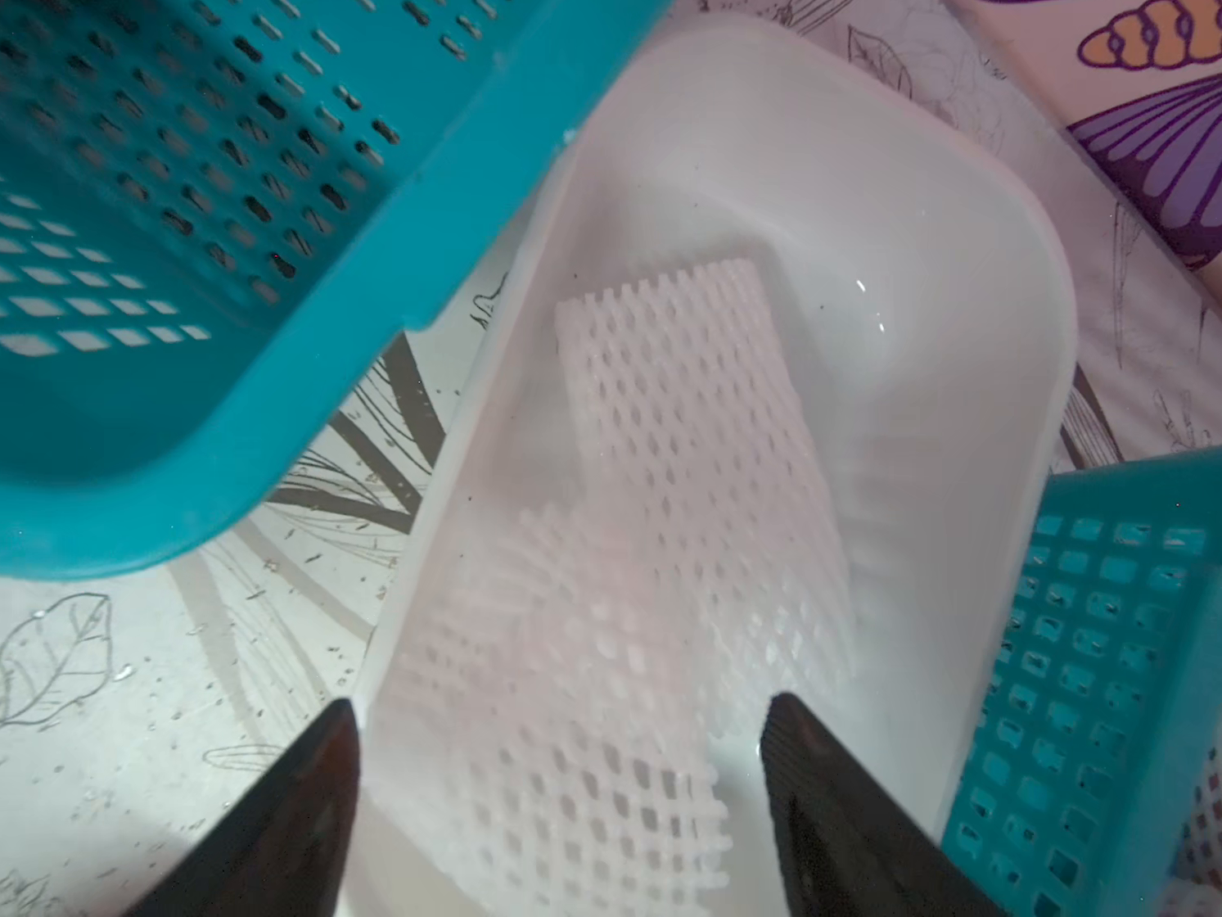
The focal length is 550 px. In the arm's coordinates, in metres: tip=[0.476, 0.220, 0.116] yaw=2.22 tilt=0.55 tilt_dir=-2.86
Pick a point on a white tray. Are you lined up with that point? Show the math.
White tray: at (747, 151)
Where the gripper would land: (503, 585)
Gap right in the picture ≈ 0.074 m
Gap up in the picture ≈ 0.136 m
Picture right, in the arm's axes = (cos(yaw), sin(yaw)) = (cos(2.22), sin(2.22)) = (-0.605, 0.797)
Picture up, in the arm's axes = (-sin(yaw), cos(yaw)) = (-0.797, -0.605)
Move = gap right × picture right + gap up × picture up = 0.074 × (-0.605, 0.797) + 0.136 × (-0.797, -0.605) = (-0.153, -0.023) m
Target = tip + move = (0.476, 0.220) + (-0.153, -0.023) = (0.323, 0.197) m
Length of the move = √((-0.153)² + (-0.023)²) = 0.155 m
Lined up (within 0.02 m)? 0.155 ≥ 0.02, so no
